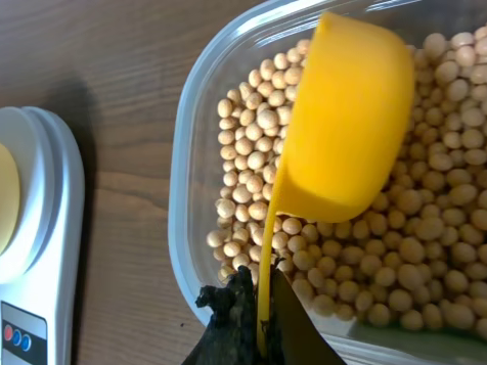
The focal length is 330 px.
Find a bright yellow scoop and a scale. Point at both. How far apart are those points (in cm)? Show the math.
Bright yellow scoop: pixel (356, 88), depth ≈ 8.8 cm
Scale: pixel (15, 291), depth ≈ 25.8 cm
Gap in the image plane ≈ 23.8 cm
Depth gap = 25.8 - 8.8 = 17.0 cm
Straight-line distance = √(gap in the image plane² + depth gap²) = √(23.8² + 17.0²) = 29.2 cm
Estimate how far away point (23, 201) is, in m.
0.235
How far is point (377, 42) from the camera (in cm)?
9.0
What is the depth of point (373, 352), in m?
0.090
